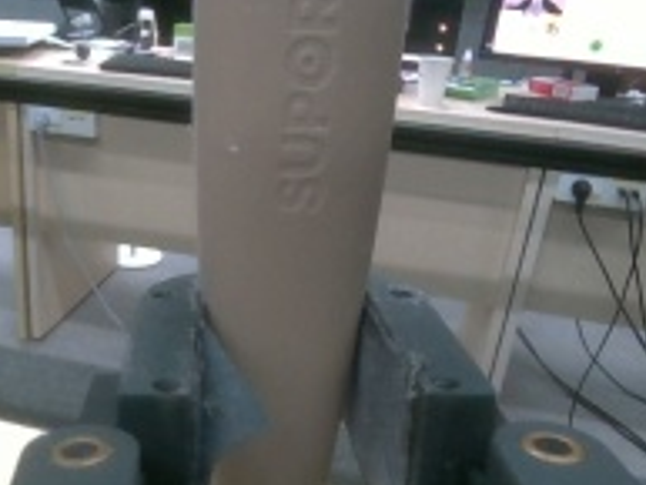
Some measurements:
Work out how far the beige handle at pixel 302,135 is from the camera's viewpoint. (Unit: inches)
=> Approx. 3.3 in.
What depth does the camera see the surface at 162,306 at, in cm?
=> Approx. 9.6 cm.
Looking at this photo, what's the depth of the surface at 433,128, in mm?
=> Approx. 1147 mm.
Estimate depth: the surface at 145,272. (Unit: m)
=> Approx. 2.436 m.
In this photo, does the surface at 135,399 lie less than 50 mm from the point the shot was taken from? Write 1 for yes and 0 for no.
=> 0
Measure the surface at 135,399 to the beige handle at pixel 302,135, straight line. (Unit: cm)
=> Approx. 3.5 cm.
